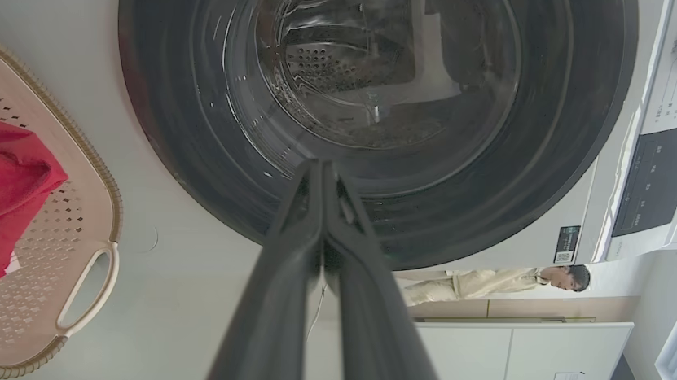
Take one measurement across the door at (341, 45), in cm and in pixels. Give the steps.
Real span ≈ 43.7 cm
Edge pixels: (120, 45), (635, 45)
Span in pixels = 635 − 120 = 515 px
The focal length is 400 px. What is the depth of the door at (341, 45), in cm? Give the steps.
Distance from the camera = focal length × real span / span in pixels = 400 × 43.7 / 515 = 33.9 cm
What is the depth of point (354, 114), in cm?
46.2
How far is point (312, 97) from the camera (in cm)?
45.9
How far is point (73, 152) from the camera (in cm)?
41.9
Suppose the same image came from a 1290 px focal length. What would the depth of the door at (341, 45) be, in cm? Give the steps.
Distance from the camera = focal length × real span / span in pixels = 1290 × 43.7 / 515 = 109.5 cm
